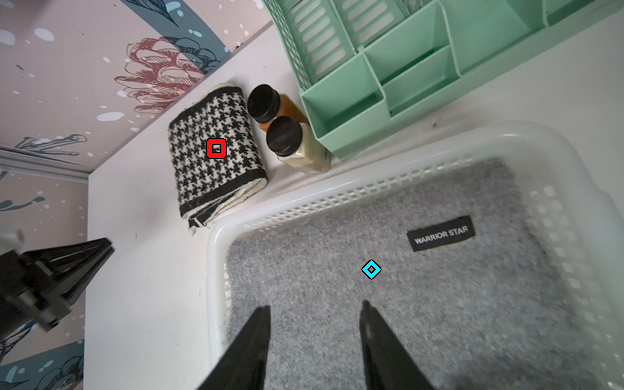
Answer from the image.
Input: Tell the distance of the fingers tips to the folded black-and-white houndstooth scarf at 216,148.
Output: ~13.8 inches
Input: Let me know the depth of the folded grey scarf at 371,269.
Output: ~8.2 inches
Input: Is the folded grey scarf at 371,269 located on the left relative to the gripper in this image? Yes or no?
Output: no
